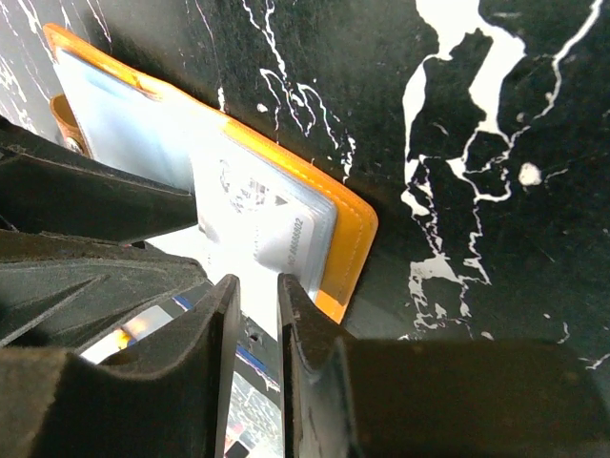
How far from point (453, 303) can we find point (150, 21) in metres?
0.127

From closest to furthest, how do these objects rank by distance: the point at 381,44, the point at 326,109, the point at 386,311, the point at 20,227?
the point at 381,44 → the point at 326,109 → the point at 386,311 → the point at 20,227

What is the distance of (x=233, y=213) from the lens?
0.155 metres

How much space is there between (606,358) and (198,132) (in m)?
0.128

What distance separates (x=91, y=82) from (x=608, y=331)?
0.188 metres

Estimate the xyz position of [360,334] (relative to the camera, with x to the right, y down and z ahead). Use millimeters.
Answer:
(21, 41, 162)

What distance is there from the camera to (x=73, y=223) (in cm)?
16.9

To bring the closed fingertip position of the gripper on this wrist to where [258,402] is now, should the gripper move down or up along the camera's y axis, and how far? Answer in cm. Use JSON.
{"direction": "down", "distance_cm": 13.2}

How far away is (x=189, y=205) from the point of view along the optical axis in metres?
0.175

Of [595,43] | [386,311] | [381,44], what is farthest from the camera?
[386,311]

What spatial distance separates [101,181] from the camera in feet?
0.520

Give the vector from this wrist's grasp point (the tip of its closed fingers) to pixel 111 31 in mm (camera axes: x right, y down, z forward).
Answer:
(-55, -93, 2)

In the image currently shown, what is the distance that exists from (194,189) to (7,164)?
0.226 ft

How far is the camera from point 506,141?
0.264ft

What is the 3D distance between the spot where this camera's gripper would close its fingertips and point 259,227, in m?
0.020

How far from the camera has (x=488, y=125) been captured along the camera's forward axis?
0.081 metres

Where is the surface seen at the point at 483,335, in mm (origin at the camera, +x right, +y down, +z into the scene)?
(49, 29, 117)

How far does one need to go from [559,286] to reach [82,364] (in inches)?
3.66

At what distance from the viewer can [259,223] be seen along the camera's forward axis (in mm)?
147

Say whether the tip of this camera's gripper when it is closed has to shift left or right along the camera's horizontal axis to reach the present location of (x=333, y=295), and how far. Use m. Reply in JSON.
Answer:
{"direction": "right", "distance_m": 0.027}

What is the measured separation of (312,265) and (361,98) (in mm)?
62

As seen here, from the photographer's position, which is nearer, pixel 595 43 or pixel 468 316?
pixel 595 43

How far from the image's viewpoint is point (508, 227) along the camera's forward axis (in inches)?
3.60

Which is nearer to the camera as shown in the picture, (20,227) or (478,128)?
(478,128)

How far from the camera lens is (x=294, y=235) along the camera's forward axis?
137mm

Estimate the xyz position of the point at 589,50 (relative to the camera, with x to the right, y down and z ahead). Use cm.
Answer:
(4.2, -2.7, 6.4)

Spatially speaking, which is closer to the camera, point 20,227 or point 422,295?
point 422,295
